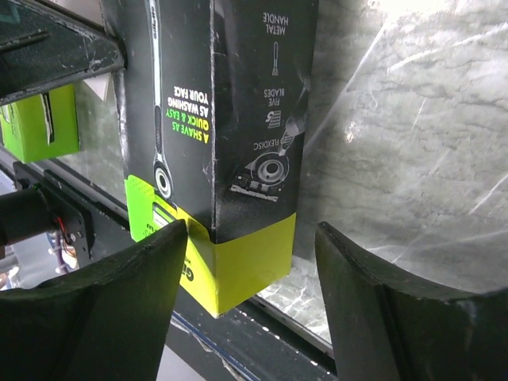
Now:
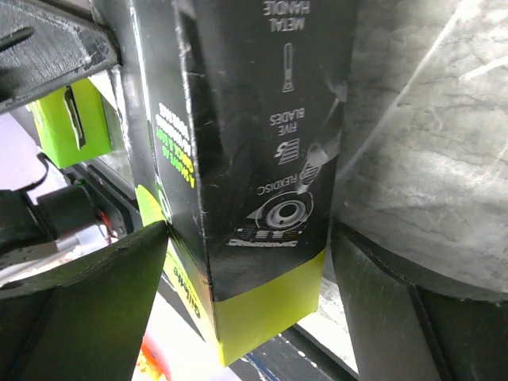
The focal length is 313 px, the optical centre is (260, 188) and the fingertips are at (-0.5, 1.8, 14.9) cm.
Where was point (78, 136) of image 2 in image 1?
[49, 132]
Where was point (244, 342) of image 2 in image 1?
[234, 292]
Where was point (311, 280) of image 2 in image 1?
[285, 238]
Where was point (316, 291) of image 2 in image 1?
[288, 251]
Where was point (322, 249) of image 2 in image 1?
[294, 212]
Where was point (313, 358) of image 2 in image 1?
[277, 331]
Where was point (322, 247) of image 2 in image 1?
[294, 210]
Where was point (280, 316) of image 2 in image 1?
[263, 268]
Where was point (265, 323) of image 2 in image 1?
[252, 273]
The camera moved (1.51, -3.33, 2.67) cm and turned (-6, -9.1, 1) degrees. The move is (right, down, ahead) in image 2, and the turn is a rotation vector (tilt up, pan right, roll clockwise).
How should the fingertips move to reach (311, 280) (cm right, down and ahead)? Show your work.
Same point in image 1: (285, 238)
Lens distortion: small
Without the rotation = (285, 238) rotated by (6, 9.1, -1) degrees = (336, 205)
Shift in y = 205 - 280 = -75 px
Pixels from centre = 205 - 188 = 17 px
Depth = (focal length * move down - pixels from centre * move ahead) / shift = (313 * (-3.33) - 17 * 2.67) / (-75) = (-1042.29 - 45.39) / (-75) = -1087.68 / (-75) = 14.5 cm
Right of the camera = (x - centre x) * depth / focal length = (311 - 260) * 14.5 / 313 = 2.4 cm
Down from the camera = (y - centre y) * depth / focal length = (280 - 188) * 14.5 / 313 = 4.3 cm
Offset = (right, down, depth) - fingertips = (2.4, 4.3, 14.5) - (-0.5, 1.8, 14.9) = (2.9, 2.5, -0.4) cm
Would closing now pinch that exact spot? maybe
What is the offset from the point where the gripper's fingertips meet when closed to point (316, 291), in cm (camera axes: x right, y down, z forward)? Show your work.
Same point in image 1: (288, 251)
Lens distortion: small
Without the rotation = (288, 251) rotated by (6, 9.1, -1) degrees = (339, 218)
Shift in y = 218 - 291 = -73 px
Pixels from centre = 218 - 188 = 30 px
Depth = (focal length * move down - pixels from centre * move ahead) / shift = (313 * (-3.33) - 30 * 2.67) / (-73) = (-1042.29 - 80.1) / (-73) = -1122.39 / (-73) = 15.4 cm
Right of the camera = (x - centre x) * depth / focal length = (316 - 260) * 15.4 / 313 = 2.8 cm
Down from the camera = (y - centre y) * depth / focal length = (291 - 188) * 15.4 / 313 = 5.1 cm
Offset = (right, down, depth) - fingertips = (2.8, 5.1, 15.4) - (-0.5, 1.8, 14.9) = (3.3, 3.3, 0.5) cm
Would closing now pinch that exact spot? no
